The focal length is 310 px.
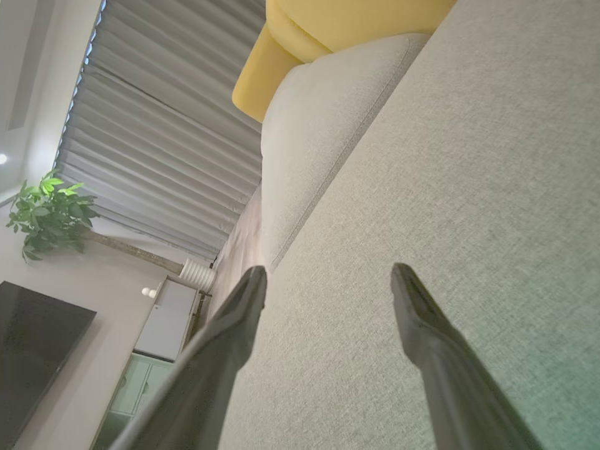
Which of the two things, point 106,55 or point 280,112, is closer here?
point 280,112

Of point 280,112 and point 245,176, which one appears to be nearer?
point 280,112

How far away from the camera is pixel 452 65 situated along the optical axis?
0.867ft

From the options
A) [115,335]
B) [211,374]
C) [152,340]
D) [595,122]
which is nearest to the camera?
[211,374]

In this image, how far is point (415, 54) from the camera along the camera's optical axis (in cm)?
51.8

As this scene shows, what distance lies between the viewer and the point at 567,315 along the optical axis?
10.5cm

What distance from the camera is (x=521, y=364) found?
0.364 feet

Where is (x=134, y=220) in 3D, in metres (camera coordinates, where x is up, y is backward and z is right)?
(0.043, -3.970, -2.040)

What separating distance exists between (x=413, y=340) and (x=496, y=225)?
0.105 meters

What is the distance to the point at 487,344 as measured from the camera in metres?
0.125

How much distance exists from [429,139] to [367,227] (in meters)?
0.083

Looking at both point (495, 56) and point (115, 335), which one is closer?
point (495, 56)

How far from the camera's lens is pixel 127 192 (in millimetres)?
3818

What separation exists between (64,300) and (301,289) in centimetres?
318.3

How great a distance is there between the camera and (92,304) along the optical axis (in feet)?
9.206

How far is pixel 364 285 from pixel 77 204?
360.1 cm

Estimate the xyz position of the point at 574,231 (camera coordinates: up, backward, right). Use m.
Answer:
(-0.002, -0.117, 0.113)

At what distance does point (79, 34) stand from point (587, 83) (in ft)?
13.255

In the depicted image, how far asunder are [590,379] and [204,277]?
3.607 meters

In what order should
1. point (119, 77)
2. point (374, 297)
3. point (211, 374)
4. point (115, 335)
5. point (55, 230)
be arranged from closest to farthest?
point (211, 374)
point (374, 297)
point (115, 335)
point (55, 230)
point (119, 77)

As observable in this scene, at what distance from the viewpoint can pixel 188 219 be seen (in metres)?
4.030

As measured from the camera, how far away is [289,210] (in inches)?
25.22

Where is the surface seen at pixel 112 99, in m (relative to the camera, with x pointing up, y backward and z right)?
(1.300, -3.399, -1.933)
